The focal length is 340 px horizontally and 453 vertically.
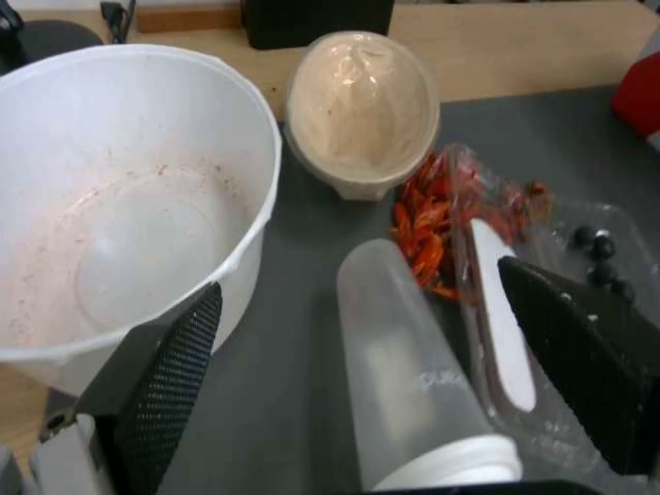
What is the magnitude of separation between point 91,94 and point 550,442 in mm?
445

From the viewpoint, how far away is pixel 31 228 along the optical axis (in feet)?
0.913

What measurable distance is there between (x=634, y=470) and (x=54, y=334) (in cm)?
31.7

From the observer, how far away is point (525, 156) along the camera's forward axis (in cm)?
43.3

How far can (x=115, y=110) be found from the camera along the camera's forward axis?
12.44 inches

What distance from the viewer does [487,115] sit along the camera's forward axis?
0.471 metres

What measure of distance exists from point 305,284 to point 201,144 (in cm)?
15.0

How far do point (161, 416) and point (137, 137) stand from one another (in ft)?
1.016

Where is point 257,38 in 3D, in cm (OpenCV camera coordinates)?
(-10.5, -23.5, 49.2)

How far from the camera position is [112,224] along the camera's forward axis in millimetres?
305

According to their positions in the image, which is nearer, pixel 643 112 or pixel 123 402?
pixel 123 402

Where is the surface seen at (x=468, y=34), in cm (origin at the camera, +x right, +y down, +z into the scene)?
(25.4, -29.5, 60.4)

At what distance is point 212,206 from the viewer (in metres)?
0.324

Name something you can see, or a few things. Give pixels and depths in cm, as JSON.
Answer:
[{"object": "cup", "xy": [405, 385], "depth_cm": 18.4}]

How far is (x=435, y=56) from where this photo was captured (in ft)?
1.795

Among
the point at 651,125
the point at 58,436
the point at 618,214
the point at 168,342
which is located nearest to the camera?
the point at 58,436

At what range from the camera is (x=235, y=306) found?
0.243 metres
